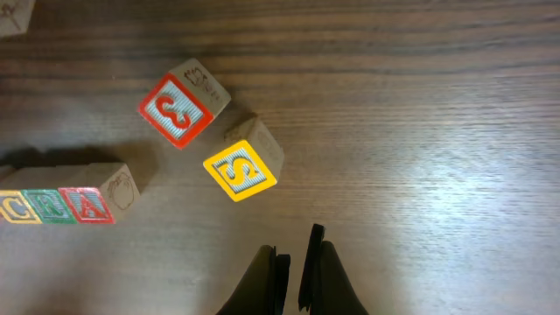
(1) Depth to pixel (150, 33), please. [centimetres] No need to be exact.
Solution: Depth: 15cm.
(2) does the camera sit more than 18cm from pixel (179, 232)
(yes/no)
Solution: Yes.
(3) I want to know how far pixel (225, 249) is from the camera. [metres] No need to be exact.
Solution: About 0.23m.
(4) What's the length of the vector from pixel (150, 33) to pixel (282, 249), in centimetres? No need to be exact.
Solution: I'd say 17cm.
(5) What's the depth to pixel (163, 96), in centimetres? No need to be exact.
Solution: Its depth is about 14cm.
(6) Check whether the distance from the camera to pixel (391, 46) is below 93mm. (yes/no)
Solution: No.
